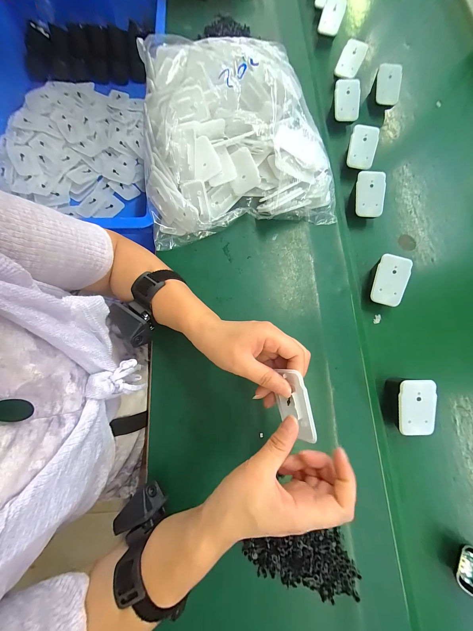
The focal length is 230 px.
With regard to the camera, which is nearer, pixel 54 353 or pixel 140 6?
pixel 54 353

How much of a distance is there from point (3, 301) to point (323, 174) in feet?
1.292

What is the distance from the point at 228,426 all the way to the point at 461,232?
26.37 inches

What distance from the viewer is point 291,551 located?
26.0cm

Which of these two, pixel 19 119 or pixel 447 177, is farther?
pixel 447 177

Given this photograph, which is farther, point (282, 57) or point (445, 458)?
point (282, 57)

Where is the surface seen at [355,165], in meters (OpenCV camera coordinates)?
(0.196, -0.247, 0.376)

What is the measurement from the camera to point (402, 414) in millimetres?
281

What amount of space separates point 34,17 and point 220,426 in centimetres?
88.7

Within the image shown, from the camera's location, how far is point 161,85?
1.080 feet

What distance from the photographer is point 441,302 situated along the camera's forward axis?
1.837 ft

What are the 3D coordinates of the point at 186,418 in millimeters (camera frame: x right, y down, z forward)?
(-66, 136, 300)

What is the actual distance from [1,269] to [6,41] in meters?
0.725

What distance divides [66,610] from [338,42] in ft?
2.968

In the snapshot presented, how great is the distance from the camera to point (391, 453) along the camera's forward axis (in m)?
0.300

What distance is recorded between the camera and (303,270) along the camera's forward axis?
0.351m

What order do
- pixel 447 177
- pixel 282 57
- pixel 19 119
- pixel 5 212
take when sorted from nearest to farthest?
pixel 5 212 < pixel 282 57 < pixel 19 119 < pixel 447 177

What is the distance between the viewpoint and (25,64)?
52.8 centimetres

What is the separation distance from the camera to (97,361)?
0.228 meters

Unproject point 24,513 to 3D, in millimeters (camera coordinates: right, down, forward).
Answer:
(-151, 141, 163)

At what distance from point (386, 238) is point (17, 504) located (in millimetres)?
515

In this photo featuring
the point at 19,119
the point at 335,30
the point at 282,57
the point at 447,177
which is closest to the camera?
the point at 282,57

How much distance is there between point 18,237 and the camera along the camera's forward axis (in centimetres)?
19.0
